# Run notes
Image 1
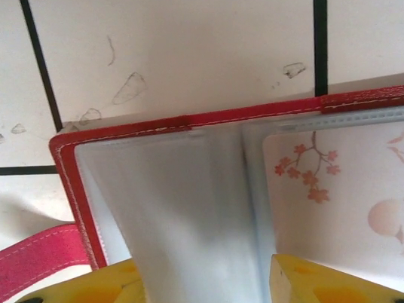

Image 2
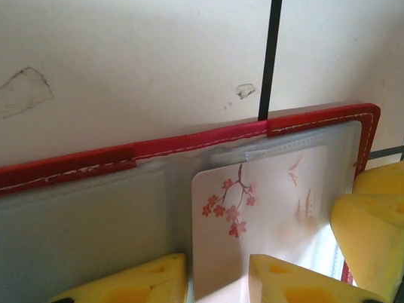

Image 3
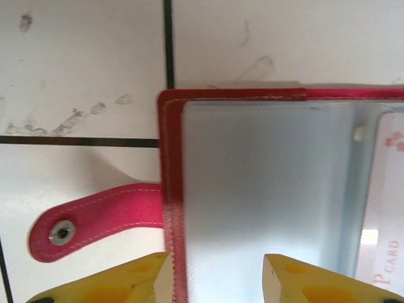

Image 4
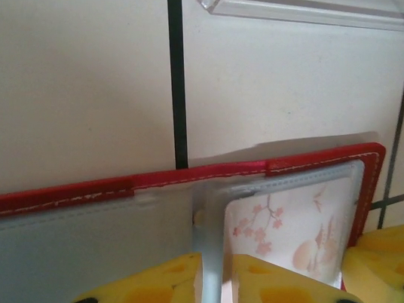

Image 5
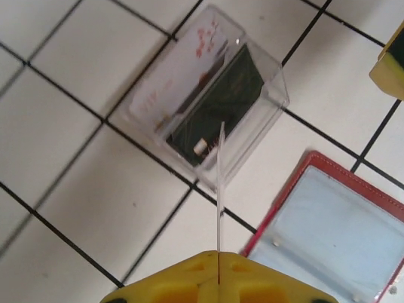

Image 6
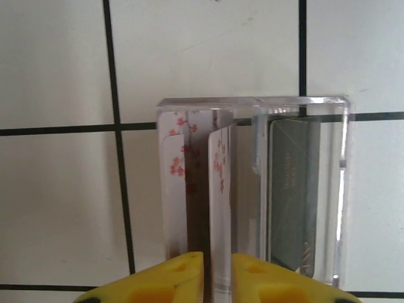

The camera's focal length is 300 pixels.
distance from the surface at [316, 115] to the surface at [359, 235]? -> ~2.8 inches
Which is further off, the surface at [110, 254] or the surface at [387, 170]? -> The surface at [110, 254]
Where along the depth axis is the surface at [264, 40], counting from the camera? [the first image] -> ~3.6 inches
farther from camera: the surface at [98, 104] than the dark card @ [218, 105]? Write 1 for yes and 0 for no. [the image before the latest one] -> 1
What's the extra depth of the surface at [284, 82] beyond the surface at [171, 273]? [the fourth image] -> ~0.9 inches
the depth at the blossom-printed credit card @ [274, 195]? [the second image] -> ~3.8 inches
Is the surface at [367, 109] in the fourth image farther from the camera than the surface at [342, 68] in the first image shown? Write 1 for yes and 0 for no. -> 1
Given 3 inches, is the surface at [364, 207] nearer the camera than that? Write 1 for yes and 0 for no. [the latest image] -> 0
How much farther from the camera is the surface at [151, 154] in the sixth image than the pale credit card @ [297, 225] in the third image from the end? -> 2.5 inches
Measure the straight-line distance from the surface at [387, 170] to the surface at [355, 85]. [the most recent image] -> ~1.9 inches
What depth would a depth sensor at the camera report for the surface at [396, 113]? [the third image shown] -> ~4.0 inches
